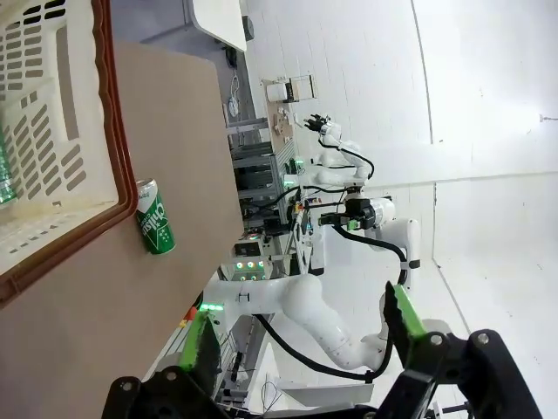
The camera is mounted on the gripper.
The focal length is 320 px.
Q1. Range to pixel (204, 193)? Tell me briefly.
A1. Depth: 82 centimeters.

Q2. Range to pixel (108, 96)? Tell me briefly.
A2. Depth: 20 centimeters.

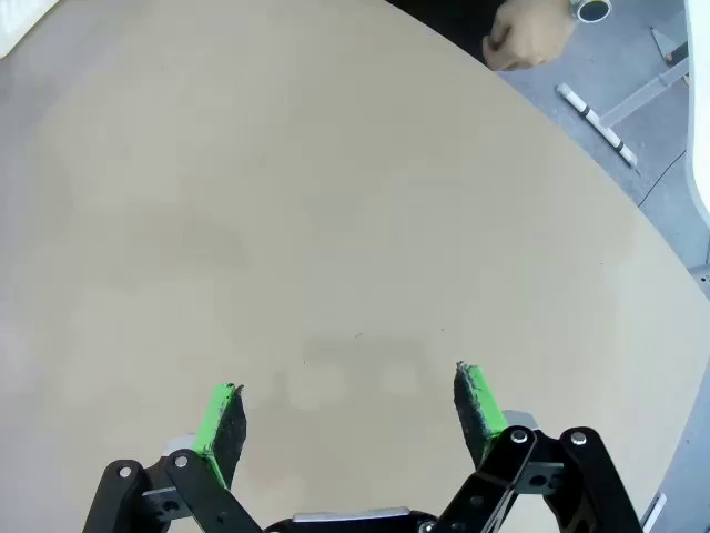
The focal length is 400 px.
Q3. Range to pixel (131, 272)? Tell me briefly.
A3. Depth: 24 centimeters.

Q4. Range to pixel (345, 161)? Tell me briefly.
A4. Depth: 28 centimeters.

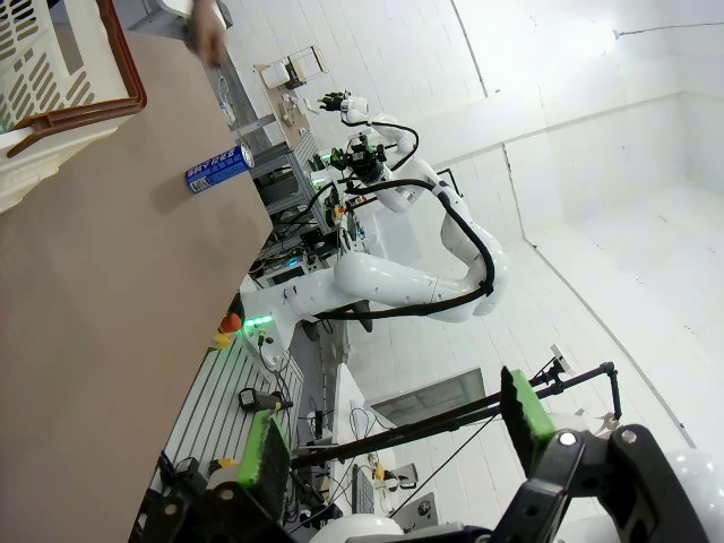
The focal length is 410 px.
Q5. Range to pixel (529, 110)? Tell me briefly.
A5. Depth: 406 centimeters.

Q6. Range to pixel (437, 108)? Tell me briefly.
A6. Depth: 412 centimeters.

